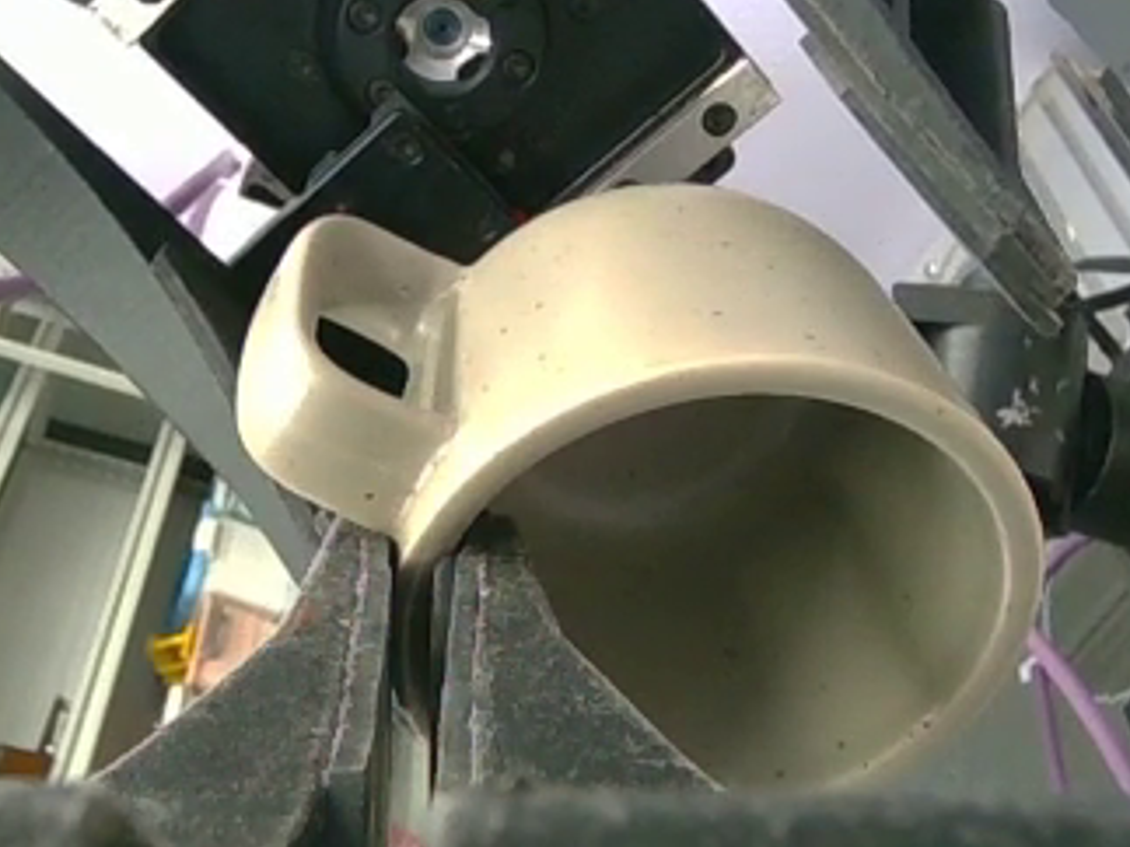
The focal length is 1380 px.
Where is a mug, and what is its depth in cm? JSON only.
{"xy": [781, 537], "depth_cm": 17.2}
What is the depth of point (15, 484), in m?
2.751
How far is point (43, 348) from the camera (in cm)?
276.8
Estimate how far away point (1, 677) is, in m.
2.369
